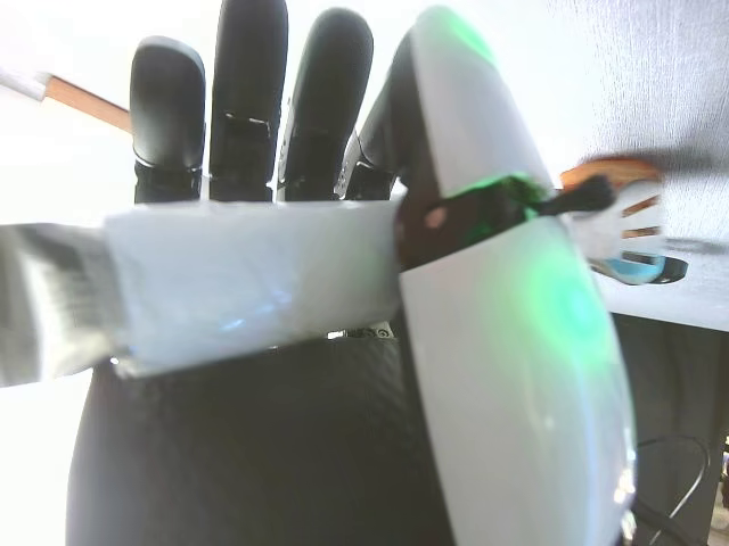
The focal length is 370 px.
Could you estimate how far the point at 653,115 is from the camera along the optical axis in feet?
0.413

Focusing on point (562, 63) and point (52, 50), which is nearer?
point (562, 63)

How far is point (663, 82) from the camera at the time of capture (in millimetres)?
110

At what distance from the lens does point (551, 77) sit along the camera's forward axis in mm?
123

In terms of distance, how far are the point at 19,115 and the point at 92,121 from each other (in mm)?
83

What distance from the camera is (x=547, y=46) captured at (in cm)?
11.0

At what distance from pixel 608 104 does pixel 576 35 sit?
0.115 feet

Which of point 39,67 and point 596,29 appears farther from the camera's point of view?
point 39,67

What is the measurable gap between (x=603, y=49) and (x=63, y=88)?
0.962 ft

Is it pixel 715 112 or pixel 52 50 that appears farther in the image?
pixel 52 50

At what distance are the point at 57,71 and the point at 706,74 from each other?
313mm

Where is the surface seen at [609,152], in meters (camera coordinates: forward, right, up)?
(0.154, 0.107, 0.062)

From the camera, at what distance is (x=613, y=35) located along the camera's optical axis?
100mm

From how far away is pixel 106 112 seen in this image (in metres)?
0.234

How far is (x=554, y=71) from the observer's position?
120mm

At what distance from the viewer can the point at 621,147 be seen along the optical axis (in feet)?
0.489

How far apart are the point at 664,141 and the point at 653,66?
4.4 cm

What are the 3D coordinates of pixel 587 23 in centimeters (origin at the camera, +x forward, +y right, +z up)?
(9.9, 6.4, 7.8)

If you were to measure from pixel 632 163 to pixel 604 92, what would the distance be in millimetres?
48

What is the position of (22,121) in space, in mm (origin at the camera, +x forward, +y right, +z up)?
(260, -264, 132)

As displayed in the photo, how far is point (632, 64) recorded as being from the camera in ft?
0.353
